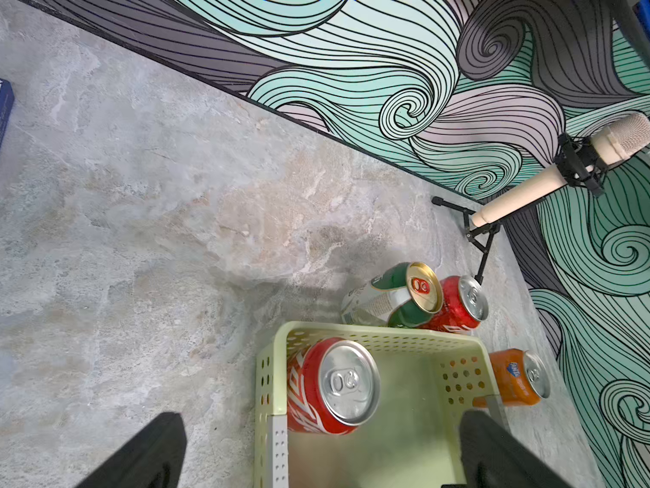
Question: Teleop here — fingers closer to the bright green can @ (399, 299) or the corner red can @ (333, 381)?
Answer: corner red can

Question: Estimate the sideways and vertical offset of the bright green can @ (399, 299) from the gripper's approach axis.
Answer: 0.080 m right, 0.077 m down

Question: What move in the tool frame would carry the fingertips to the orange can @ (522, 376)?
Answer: 0.241 m right, 0.182 m down, 0.188 m forward

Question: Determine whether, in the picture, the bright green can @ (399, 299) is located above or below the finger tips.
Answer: above

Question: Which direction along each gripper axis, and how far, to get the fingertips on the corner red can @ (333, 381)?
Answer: 0.009 m right, 0.073 m down, 0.083 m forward

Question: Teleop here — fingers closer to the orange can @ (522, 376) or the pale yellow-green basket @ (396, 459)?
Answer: pale yellow-green basket

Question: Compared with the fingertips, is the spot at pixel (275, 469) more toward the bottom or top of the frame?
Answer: bottom

